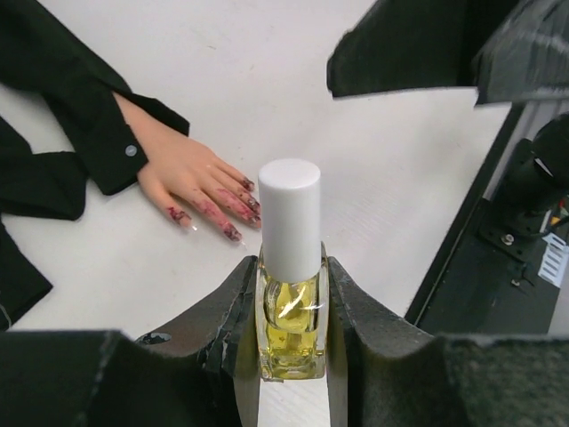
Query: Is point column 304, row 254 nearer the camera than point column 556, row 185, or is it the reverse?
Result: point column 304, row 254
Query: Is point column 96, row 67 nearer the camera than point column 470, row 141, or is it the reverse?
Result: point column 96, row 67
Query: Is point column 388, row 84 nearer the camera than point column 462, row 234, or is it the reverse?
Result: point column 388, row 84
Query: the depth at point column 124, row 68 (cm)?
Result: 52.9 cm
